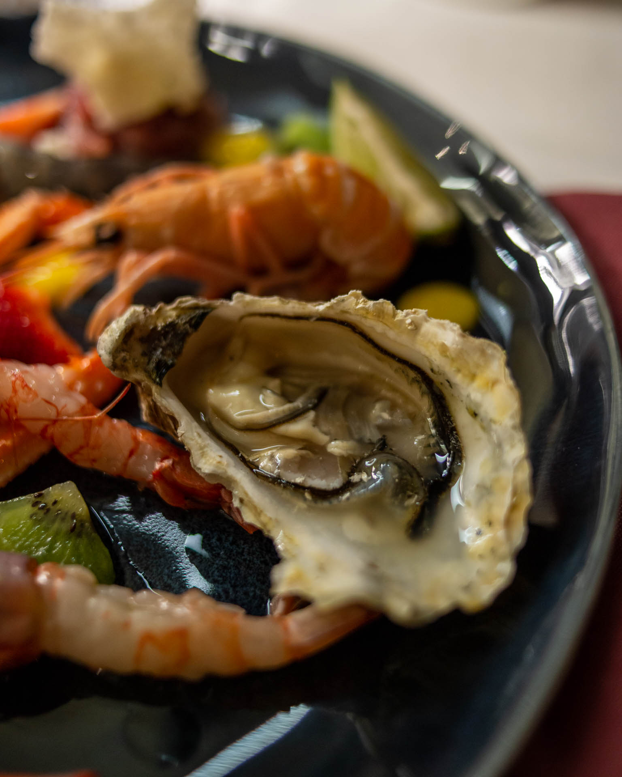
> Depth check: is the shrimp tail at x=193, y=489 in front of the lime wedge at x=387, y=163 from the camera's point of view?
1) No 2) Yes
2)
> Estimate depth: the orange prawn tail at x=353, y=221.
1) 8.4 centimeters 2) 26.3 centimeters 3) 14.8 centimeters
2)
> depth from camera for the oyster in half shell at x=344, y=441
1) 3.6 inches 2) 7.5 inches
2)
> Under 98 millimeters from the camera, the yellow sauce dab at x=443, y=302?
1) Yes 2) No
2)
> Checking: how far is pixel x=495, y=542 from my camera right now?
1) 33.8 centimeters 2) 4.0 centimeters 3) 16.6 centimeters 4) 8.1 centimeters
3)
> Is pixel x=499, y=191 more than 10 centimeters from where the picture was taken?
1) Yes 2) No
1)
